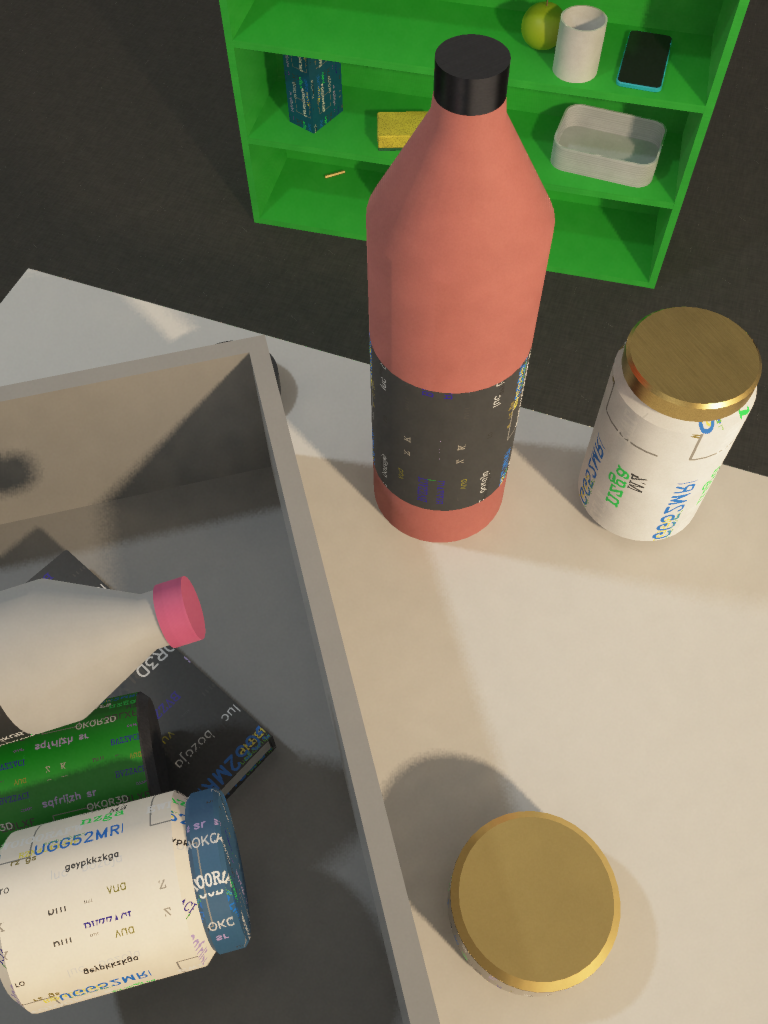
lens-to-jar near (667,421) distance = 50.4cm
the point at (388,15) range from camera = 165.7cm
camera-to-can near (533,904) distance = 46.1cm
